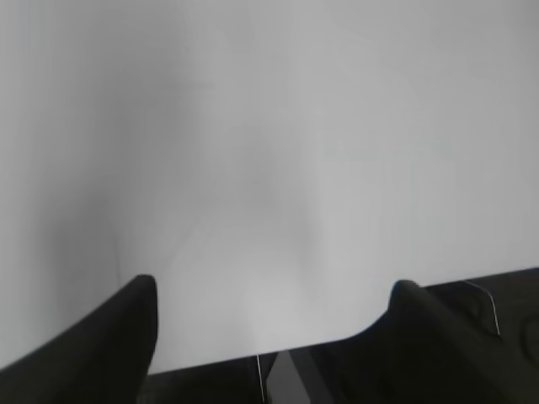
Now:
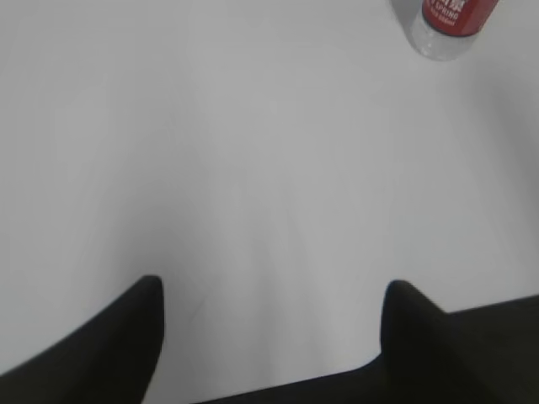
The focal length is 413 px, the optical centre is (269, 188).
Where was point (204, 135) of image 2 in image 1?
[173, 31]
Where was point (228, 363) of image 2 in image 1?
[204, 340]
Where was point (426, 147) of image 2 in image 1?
[472, 75]
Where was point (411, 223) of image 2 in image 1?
[435, 180]
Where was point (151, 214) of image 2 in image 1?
[101, 149]
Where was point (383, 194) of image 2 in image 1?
[408, 140]
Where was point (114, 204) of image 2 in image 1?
[47, 130]
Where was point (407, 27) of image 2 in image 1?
out of view
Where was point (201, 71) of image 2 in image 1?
out of view
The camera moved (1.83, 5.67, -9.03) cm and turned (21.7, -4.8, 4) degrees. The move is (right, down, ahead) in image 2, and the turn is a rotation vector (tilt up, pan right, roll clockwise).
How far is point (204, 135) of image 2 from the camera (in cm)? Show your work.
Match in image 1: (173, 31)
Lens distortion: small
Without the rotation = (173, 31) rotated by (-21.7, 4.8, -4) degrees = (209, 201)
Parallax in y = 201 - 135 = 66 px
Pixels from centre = 201 - 188 = 13 px
Depth = (focal length · move down - pixels from centre · move ahead) / parallax = (413 · 5.67 - 13 · (-9.03)) / 66 = (2341.71 - (-117.39)) / 66 = 2459.1 / 66 = 37.3 cm
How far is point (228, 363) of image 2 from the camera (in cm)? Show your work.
Match in image 1: (204, 340)
Lens distortion: small
Without the rotation = (204, 340) rotated by (-21.7, 4.8, -4) degrees = (247, 560)
Parallax in y = 560 - 363 = 197 px
Pixels from centre = 560 - 188 = 372 px
Depth = (focal length · move down - pixels from centre · move ahead) / parallax = (413 · 5.67 - 372 · (-9.03)) / 197 = (2341.71 - (-3359.16)) / 197 = 5700.87 / 197 = 28.9 cm
